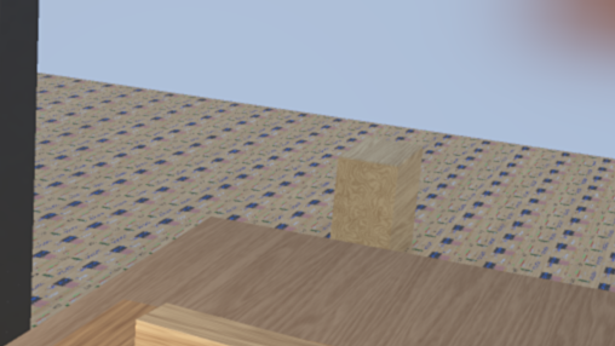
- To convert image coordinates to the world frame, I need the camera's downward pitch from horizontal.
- 15°
